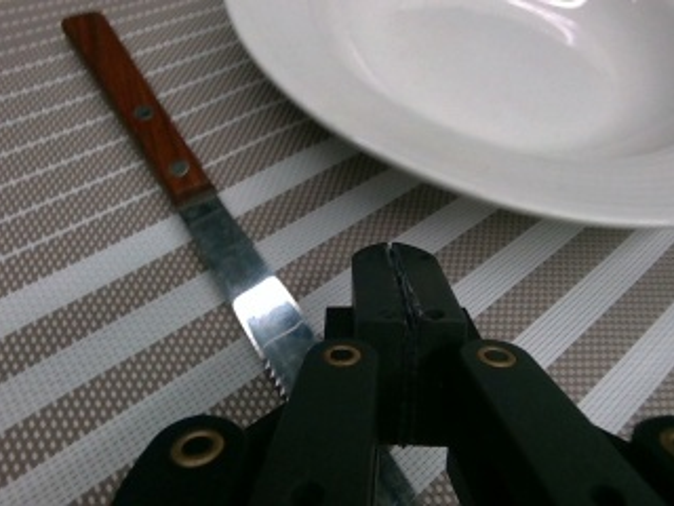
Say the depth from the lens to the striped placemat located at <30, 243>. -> 131 millimeters or so.
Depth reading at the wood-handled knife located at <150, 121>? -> 151 millimeters from the camera.
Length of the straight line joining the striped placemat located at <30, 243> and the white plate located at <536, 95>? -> 184 millimeters
